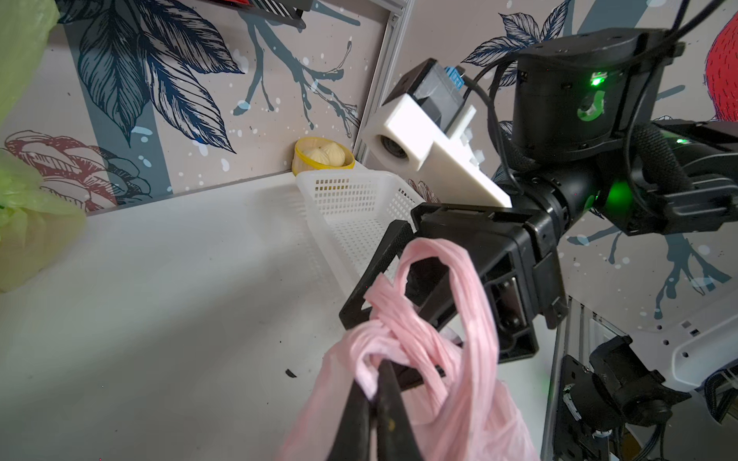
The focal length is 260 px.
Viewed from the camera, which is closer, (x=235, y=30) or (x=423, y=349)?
(x=423, y=349)

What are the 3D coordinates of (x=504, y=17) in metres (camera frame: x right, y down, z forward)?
(0.307, -0.452, 0.587)

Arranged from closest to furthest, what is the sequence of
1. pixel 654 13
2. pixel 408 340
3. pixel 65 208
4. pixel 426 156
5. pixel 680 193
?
pixel 408 340, pixel 426 156, pixel 680 193, pixel 65 208, pixel 654 13

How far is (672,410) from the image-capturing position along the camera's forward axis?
1.072 ft

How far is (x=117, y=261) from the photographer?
380mm

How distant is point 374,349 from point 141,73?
0.570 metres

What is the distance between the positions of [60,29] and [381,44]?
672 mm

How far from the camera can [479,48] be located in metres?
0.635

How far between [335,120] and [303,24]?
0.399 m

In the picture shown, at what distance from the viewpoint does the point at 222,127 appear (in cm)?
56.4

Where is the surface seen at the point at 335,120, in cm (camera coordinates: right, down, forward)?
(-10.4, -32.2, 81.8)

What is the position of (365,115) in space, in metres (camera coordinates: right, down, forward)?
(-0.012, -0.357, 0.862)

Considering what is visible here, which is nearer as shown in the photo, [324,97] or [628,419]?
[628,419]

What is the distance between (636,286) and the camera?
599 mm

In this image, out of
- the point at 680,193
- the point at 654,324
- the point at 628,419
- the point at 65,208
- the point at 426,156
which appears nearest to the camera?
the point at 426,156

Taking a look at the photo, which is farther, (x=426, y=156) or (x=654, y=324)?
(x=654, y=324)

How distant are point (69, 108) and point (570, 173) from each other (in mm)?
624

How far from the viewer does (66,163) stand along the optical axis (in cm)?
40.7

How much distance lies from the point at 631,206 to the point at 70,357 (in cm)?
53.6

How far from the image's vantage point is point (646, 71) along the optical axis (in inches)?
5.63

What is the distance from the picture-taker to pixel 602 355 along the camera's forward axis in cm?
39.4

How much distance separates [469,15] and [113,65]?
0.717 m

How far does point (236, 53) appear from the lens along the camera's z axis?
51.1 cm
